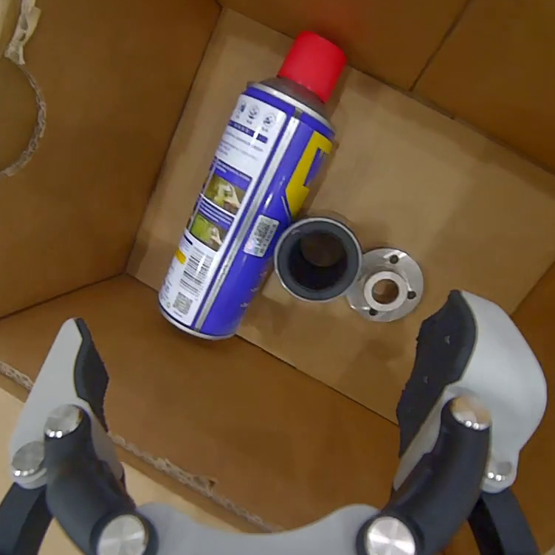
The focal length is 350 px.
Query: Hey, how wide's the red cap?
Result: 3.2 cm
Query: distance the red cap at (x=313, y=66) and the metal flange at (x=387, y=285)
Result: 15.3 cm
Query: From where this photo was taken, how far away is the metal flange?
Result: 26.3 cm
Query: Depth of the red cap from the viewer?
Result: 19.4 cm
